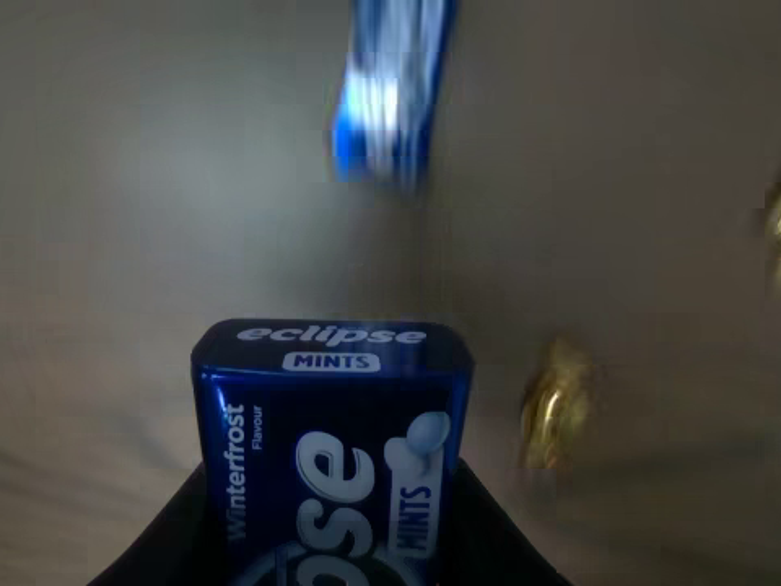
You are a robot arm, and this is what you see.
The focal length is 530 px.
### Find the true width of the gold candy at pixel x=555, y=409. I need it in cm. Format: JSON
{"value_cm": 2.8}

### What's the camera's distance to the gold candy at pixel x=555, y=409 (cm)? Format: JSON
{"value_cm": 23.9}

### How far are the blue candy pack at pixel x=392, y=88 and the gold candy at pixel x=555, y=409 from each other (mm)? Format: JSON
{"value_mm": 157}

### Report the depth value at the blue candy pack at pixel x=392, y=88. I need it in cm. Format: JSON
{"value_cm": 22.1}

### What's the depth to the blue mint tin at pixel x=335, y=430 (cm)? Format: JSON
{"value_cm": 6.4}

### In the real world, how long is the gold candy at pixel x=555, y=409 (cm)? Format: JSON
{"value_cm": 5.9}

